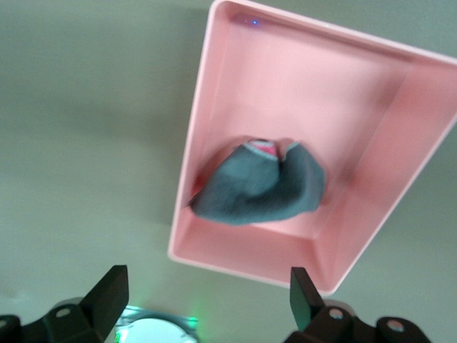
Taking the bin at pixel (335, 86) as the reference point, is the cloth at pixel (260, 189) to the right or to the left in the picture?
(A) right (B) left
(B) left

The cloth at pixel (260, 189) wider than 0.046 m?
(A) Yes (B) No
(A) Yes

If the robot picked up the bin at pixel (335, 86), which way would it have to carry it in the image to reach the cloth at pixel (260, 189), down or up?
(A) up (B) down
(B) down

